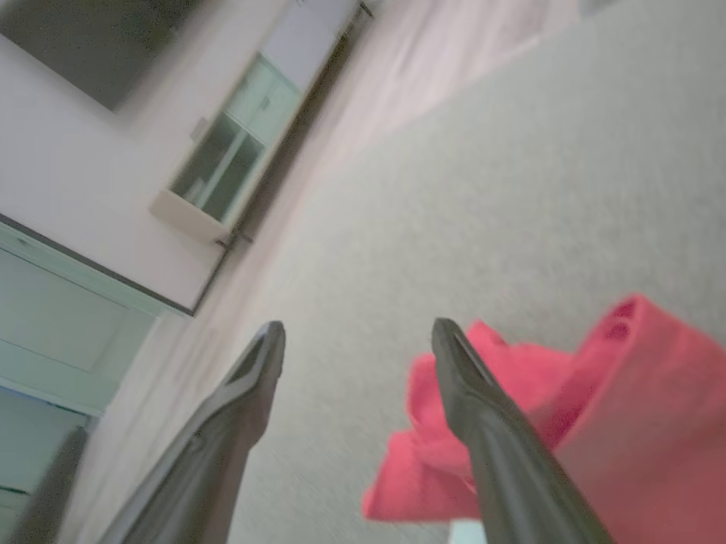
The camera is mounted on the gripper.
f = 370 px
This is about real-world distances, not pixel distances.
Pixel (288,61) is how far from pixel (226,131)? 0.594 m
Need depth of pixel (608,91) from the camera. 0.218 m
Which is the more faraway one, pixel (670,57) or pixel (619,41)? pixel (619,41)
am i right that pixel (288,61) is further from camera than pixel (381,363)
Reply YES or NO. YES
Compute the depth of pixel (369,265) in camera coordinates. 0.311 m
